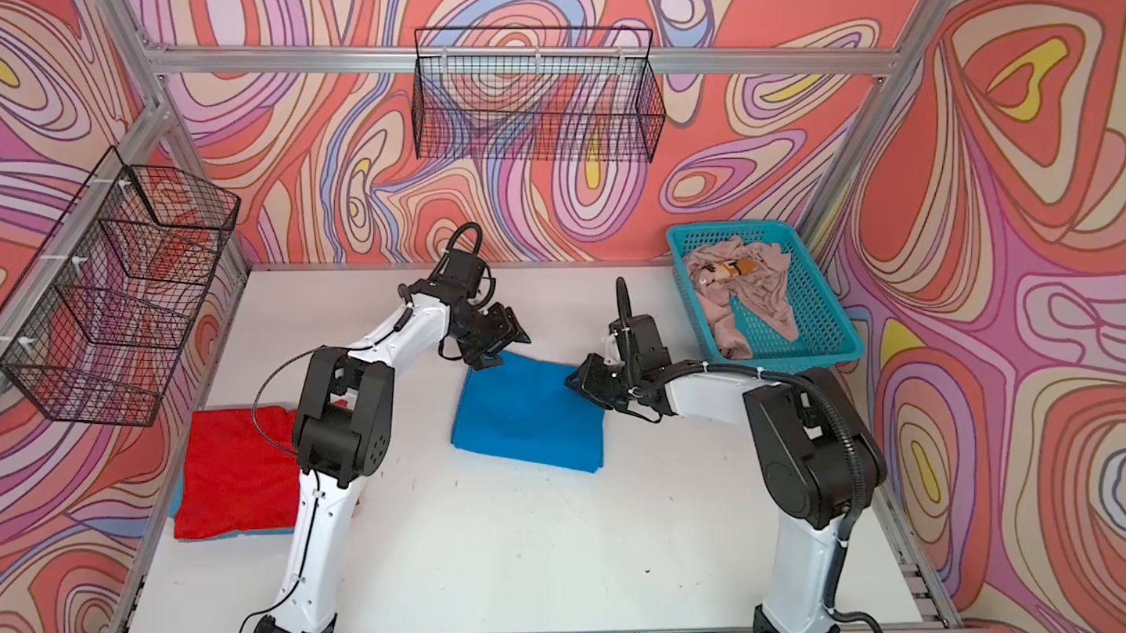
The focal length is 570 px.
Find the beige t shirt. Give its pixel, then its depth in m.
(757, 275), 1.178 m
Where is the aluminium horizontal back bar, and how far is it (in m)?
(160, 61), 0.907 m
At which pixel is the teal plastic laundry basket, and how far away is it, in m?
(760, 299), 1.175 m
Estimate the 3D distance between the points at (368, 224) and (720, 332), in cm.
72.4
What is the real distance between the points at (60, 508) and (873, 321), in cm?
128.9
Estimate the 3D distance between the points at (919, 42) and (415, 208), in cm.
89.5
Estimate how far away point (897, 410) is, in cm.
95.4
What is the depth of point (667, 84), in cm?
99.6
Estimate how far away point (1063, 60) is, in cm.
67.7
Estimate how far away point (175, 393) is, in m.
1.028
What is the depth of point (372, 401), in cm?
60.2
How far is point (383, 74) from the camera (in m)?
0.977
